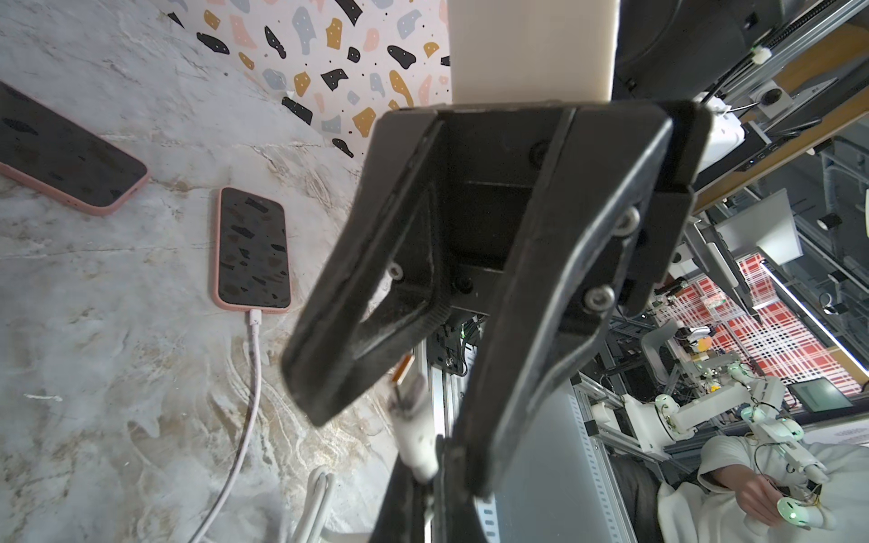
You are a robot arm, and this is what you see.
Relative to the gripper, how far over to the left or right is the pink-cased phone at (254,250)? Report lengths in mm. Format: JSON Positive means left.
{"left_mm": 197}
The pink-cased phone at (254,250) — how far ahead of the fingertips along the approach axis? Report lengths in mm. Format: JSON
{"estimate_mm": 259}
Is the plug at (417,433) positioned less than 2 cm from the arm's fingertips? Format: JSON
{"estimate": false}
